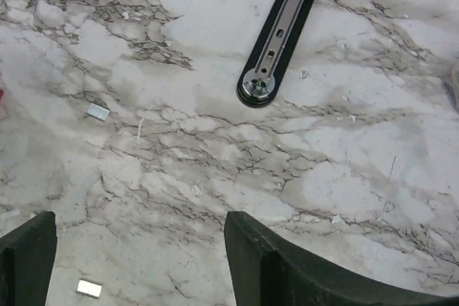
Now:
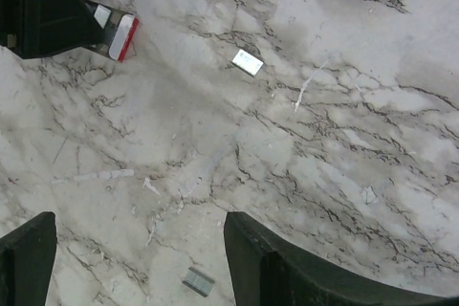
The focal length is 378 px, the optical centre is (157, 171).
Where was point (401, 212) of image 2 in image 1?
[217, 197]
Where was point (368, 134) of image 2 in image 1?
[187, 149]
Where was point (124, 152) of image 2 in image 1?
[9, 196]
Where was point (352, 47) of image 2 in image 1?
[166, 94]
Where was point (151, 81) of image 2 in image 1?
[25, 136]
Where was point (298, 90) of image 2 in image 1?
[137, 126]
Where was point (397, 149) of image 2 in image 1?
[206, 156]
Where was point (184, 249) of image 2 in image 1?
[72, 265]
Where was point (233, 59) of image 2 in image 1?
[87, 111]
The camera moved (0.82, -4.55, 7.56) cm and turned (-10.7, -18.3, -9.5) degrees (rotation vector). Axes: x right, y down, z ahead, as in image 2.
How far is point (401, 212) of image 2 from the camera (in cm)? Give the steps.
Match in image 1: (217, 197)
Lens distortion: small
Corrected for the turn = (217, 197) rotated by (10.7, 18.3, 9.5) degrees = (353, 146)
Shift in y = 146 - 212 = -66 px
Pixels from centre = 146 - 171 = -25 px
Depth = (focal length × move down - pixels from centre × move ahead) / shift = (378 × (-4.55) - (-25) × 7.56) / (-66) = (-1719.9 - (-189)) / (-66) = -1530.9 / (-66) = 23.2 cm
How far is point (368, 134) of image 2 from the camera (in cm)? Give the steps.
Match in image 1: (187, 149)
Lens distortion: small
Corrected for the turn = (187, 149) rotated by (10.7, 18.3, 9.5) degrees = (329, 88)
Shift in y = 88 - 134 = -46 px
Pixels from centre = 88 - 171 = -83 px
Depth = (focal length × move down - pixels from centre × move ahead) / shift = (378 × (-4.55) - (-83) × 7.56) / (-46) = (-1719.9 - (-627.48)) / (-46) = -1092.42 / (-46) = 23.7 cm
